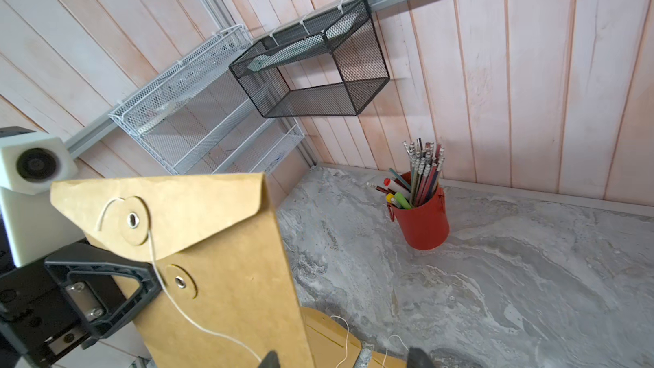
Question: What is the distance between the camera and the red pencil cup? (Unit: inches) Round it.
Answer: 19 in

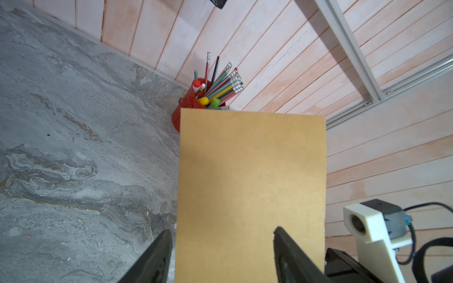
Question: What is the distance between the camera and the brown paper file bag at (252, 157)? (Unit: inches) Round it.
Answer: 7 in

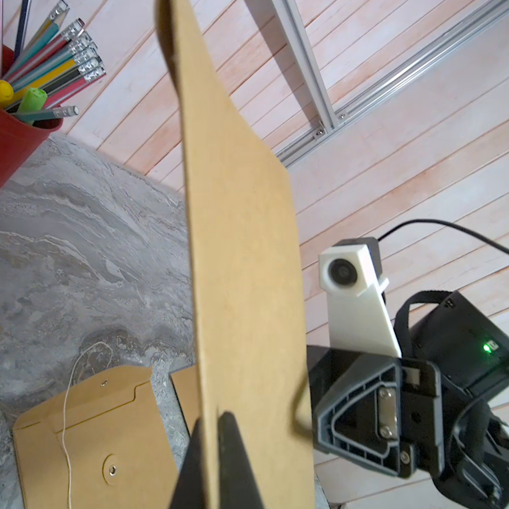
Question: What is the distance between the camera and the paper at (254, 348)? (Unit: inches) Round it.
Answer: 5 in

